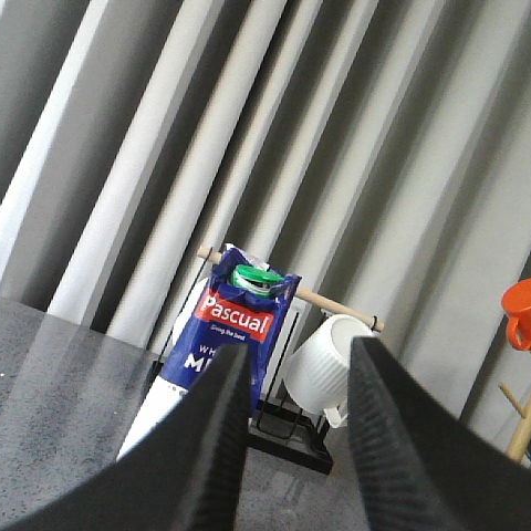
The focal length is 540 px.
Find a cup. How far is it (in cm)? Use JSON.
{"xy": [316, 370], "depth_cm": 60.7}
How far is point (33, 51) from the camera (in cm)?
73.4
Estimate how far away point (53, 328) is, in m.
0.694
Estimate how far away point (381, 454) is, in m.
0.090
